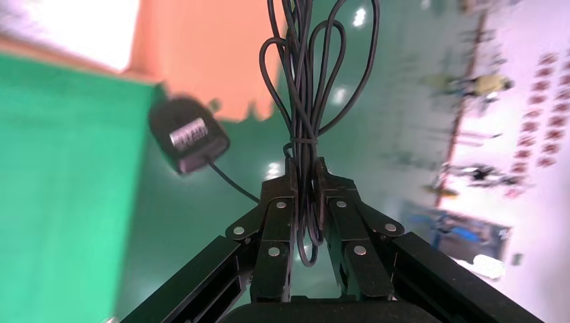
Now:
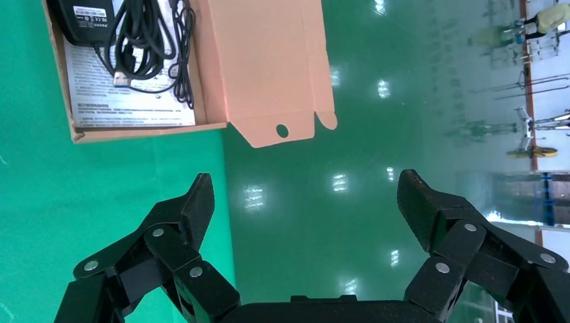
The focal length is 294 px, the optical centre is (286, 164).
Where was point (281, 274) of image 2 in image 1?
[181, 242]
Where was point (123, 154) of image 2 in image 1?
[32, 75]
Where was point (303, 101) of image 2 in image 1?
[249, 84]
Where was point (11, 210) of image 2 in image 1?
out of view
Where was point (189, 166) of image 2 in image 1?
[109, 111]
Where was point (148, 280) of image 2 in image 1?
on the gripper
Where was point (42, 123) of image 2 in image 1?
out of view
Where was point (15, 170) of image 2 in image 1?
out of view
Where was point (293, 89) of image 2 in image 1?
[242, 69]
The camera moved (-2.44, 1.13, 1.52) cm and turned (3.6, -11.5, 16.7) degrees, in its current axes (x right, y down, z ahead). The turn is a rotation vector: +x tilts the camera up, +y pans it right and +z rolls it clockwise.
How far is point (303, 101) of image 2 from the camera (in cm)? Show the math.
Same point in image 1: (249, 84)
Lens distortion: small
With the camera's turn undone = (249, 84) rotated by (-3.6, 11.5, -16.7) degrees = (289, 109)
Shift in x = 289 - 303 = -14 px
Pixels from centre = 289 - 286 = 3 px
Depth = (focal length * move right - pixels from centre * move ahead) / shift = (294 * (-2.44) - 3 * 1.52) / (-14) = (-717.36 - 4.56) / (-14) = -721.92 / (-14) = 51.6 cm
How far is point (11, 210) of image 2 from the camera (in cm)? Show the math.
Same point in image 1: out of view, so can't triangulate
Depth by eye: about 29.5 cm
